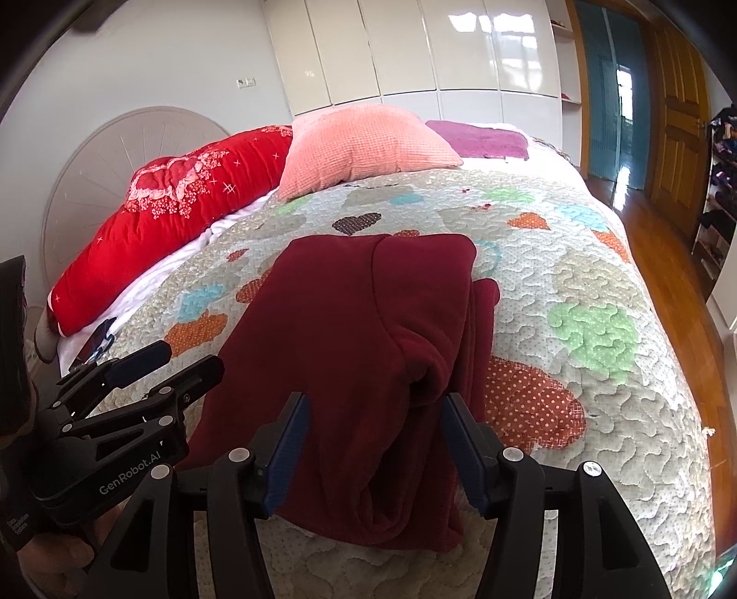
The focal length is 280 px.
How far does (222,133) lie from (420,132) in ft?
5.454

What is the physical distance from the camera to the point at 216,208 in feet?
1.991

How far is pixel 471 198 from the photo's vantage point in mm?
419

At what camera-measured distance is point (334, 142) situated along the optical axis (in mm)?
513

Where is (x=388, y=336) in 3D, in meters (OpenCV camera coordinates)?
(0.010, 0.005, 0.159)

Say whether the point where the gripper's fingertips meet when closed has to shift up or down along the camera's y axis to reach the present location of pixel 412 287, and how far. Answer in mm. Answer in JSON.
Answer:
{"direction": "up", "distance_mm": 62}

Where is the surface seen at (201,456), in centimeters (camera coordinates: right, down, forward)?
(-11.5, 8.8, 15.4)

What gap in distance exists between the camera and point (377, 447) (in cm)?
11.8

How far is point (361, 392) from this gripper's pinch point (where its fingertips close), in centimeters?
1.2

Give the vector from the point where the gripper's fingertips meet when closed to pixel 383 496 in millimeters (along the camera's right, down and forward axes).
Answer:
(5, 41, -16)

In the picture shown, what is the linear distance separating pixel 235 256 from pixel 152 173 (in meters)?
0.490

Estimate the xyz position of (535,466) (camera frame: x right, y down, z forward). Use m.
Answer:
(0.048, 0.041, 0.065)

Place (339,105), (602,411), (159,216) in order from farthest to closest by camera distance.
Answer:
(339,105) → (159,216) → (602,411)

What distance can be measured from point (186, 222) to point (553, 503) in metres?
0.765

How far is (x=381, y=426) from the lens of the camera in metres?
0.123

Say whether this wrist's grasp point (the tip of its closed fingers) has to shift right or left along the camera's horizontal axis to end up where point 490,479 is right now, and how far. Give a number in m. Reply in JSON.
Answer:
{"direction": "right", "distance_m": 0.033}

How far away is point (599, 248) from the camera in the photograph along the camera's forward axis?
0.271 m

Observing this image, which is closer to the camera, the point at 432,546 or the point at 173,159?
the point at 432,546

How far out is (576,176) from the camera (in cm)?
51.6

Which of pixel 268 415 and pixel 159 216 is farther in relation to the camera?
pixel 159 216

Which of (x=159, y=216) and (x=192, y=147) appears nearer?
(x=159, y=216)

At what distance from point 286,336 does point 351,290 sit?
0.183ft

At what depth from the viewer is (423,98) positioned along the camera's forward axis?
1.491 meters

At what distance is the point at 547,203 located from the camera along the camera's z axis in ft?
1.207

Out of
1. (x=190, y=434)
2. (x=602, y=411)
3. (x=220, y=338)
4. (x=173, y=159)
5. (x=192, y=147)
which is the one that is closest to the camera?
(x=602, y=411)

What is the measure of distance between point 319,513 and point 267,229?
51.0 cm

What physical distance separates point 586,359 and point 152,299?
0.614 meters
